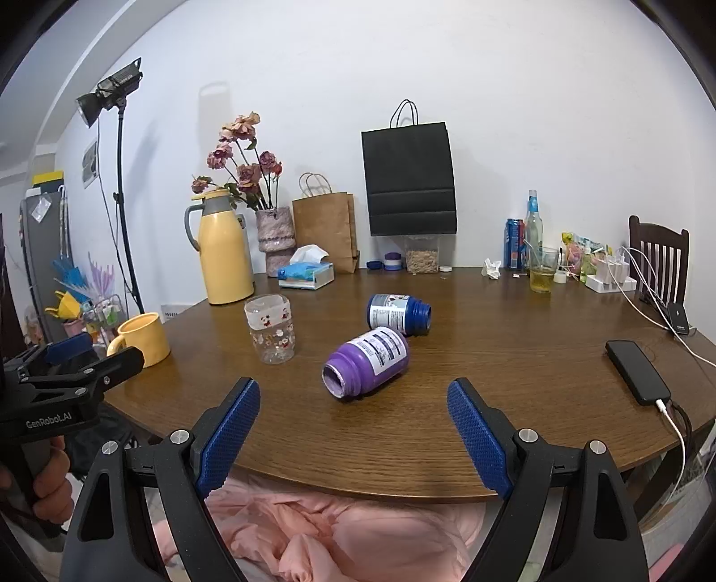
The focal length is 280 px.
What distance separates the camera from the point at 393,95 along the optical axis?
70.4 centimetres

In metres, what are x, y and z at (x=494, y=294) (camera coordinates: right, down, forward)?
(0.327, -0.020, 0.582)

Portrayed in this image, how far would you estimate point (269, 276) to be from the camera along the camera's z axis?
3.078 ft

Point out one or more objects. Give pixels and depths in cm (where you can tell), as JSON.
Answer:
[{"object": "purple bottle", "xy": [368, 361], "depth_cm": 29.0}, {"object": "clear cup", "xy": [269, 329]}, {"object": "blue bottle", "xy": [398, 314], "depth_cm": 41.8}, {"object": "phone", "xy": [637, 372]}]

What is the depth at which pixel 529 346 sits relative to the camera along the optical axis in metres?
0.361

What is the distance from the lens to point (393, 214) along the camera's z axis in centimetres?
74.2

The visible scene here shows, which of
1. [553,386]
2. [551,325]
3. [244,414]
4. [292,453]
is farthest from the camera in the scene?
[551,325]

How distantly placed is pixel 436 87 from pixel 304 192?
593 mm

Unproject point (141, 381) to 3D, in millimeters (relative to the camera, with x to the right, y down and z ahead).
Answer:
(-356, 132, 347)

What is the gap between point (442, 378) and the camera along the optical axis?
1.067ft

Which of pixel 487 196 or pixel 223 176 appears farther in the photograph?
pixel 223 176

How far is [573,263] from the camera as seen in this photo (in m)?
0.659

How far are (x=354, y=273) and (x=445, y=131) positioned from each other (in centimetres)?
51.7

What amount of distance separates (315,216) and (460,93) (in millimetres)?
648

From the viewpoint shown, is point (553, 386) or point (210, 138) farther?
point (210, 138)

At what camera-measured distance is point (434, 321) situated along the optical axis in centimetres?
48.4

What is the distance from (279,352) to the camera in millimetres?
385

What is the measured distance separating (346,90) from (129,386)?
100.9 cm
